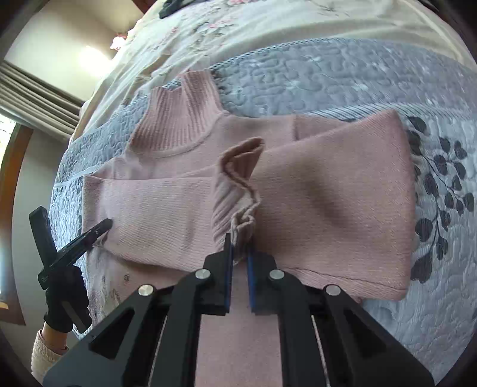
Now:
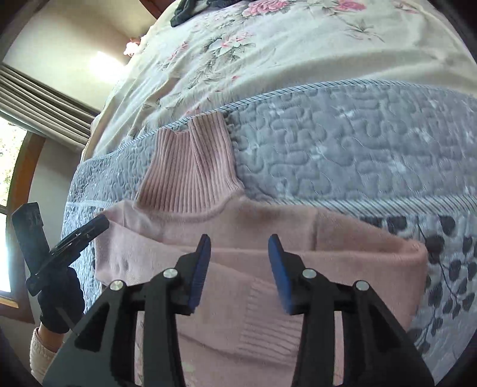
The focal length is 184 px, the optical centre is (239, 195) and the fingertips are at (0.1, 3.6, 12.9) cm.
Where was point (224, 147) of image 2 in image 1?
[212, 91]
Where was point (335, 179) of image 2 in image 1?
[309, 99]
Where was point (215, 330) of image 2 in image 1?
[201, 250]
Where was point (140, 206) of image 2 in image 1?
[131, 152]
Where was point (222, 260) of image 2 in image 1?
[210, 173]
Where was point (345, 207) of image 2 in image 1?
[320, 114]
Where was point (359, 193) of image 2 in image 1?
[330, 104]
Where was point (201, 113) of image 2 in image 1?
[192, 70]
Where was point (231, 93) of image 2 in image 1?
[218, 56]
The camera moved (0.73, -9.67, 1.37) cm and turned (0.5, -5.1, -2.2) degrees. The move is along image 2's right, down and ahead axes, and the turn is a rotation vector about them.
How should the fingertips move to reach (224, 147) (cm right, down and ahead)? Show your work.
In image 1: (212, 91)
Lens distortion: too large to triangulate
Estimated depth ~ 24.2 cm
Right of the camera ~ -2.1 cm
Down from the camera ~ -6.5 cm
From the fingertips = (right, down, depth) - fingertips = (-2.1, -6.5, 24.2) - (0.1, 3.6, 12.9) = (-2.2, -10.1, 11.3) cm
If I closed now, would that point be between the fingertips? no
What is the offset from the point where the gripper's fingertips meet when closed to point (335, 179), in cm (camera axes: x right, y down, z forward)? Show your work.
In image 1: (309, 99)
Lens distortion: too large to triangulate
Estimated depth ~ 17.0 cm
Right of the camera ~ 9.9 cm
Down from the camera ~ -1.6 cm
From the fingertips = (right, down, depth) - fingertips = (9.9, -1.6, 17.0) - (0.1, 3.6, 12.9) = (9.8, -5.2, 4.1) cm
If I closed now, would that point be between the fingertips? no
